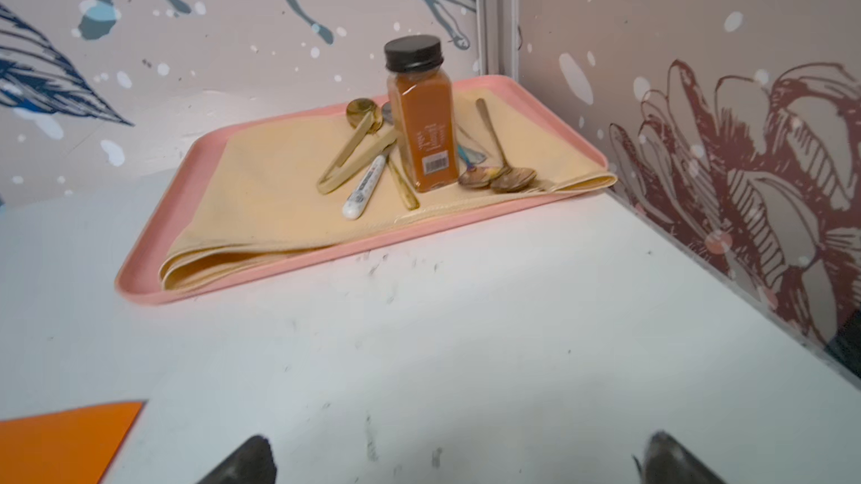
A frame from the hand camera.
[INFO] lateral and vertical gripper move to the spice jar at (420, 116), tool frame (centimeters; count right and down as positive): (-3, -4)
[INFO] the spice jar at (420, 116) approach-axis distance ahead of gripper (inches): 9
